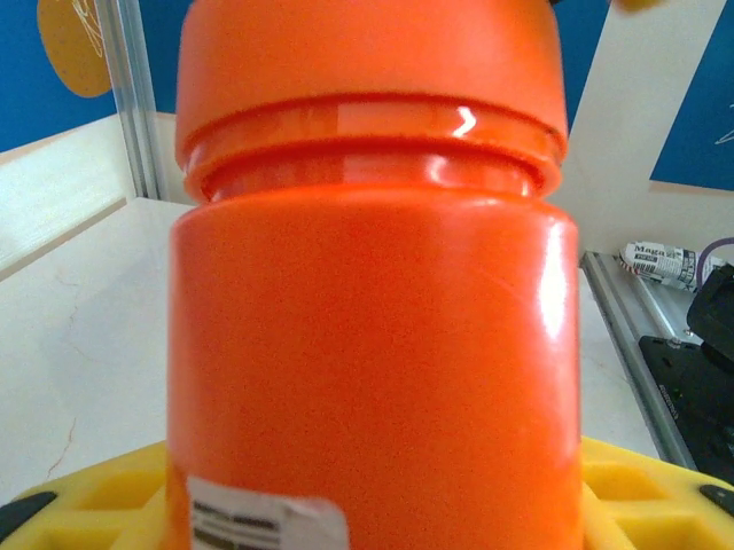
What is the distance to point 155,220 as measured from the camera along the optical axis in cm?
67.4

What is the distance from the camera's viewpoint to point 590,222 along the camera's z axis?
680mm

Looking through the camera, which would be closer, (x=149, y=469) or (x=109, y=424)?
(x=149, y=469)

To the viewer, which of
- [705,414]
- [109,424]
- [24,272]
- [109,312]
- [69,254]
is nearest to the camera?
[109,424]

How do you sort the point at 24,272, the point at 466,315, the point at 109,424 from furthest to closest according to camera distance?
the point at 24,272
the point at 109,424
the point at 466,315

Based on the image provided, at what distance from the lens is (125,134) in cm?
71.2

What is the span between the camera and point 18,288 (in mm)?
510

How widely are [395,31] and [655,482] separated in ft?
0.230

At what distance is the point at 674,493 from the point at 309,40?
7.6cm

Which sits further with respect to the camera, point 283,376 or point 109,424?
point 109,424

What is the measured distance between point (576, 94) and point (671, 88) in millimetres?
113

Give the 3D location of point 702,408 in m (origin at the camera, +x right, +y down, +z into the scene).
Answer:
(0.305, 0.123, 0.407)

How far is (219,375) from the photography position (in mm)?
53

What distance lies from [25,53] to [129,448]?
1.595ft

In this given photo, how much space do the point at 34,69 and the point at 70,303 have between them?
294mm

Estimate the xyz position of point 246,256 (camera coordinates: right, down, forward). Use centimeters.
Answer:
(-1.4, -0.2, 5.1)

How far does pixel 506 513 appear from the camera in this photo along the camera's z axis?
0.168ft

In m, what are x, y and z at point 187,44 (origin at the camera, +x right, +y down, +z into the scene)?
(-0.025, -0.032, 0.061)

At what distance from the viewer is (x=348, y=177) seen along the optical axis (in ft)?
0.171

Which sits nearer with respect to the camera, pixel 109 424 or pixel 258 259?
pixel 258 259

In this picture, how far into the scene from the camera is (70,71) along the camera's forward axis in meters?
0.594

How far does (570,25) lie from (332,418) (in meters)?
0.653

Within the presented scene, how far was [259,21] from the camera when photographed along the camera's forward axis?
2.09 inches
